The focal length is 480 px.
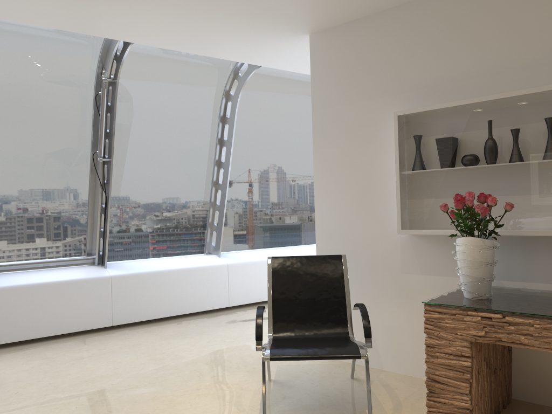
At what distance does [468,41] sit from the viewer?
11.1 ft

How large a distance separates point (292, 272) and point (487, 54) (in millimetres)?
2099

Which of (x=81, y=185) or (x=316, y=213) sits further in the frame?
(x=81, y=185)

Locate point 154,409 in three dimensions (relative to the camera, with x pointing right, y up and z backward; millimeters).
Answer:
(-820, -1371, -3238)

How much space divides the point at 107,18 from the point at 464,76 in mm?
2796

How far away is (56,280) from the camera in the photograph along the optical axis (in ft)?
17.0

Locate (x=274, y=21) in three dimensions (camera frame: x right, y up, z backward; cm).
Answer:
(-2, 155, -400)

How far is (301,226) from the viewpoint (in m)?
7.69

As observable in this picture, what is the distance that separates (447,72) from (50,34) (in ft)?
12.4

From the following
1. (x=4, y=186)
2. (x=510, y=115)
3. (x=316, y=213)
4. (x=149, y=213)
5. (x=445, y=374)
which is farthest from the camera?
(x=149, y=213)

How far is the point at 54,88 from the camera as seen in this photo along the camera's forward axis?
5136 millimetres

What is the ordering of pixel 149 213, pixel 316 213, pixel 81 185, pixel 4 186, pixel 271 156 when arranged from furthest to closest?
pixel 271 156 > pixel 149 213 > pixel 81 185 > pixel 4 186 > pixel 316 213

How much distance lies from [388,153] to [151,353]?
2.86 meters

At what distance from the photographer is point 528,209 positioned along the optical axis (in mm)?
3003

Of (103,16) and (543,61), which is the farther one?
(103,16)

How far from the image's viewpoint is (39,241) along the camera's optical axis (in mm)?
5455

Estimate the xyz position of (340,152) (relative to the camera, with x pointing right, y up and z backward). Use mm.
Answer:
(555, 472, -4120)

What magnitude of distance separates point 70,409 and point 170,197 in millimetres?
3325

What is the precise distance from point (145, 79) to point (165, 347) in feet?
10.0

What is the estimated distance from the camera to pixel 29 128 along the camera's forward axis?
5.10 metres

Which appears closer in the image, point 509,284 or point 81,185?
point 509,284

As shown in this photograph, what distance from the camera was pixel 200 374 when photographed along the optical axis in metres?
3.90

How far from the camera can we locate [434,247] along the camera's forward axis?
3.58 meters
